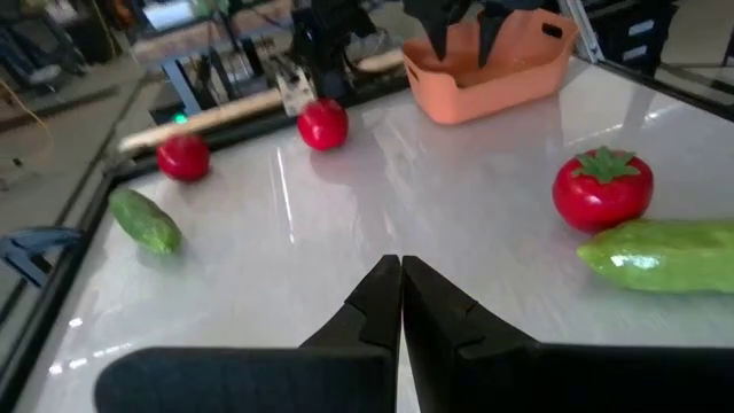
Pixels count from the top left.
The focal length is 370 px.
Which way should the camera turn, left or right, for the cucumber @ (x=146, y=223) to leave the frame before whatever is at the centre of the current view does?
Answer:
right
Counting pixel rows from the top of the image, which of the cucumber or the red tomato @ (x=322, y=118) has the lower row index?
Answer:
the red tomato
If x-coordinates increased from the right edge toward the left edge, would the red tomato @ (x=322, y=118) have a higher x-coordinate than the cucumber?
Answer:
no
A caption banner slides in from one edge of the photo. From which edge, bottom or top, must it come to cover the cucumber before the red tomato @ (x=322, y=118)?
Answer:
bottom
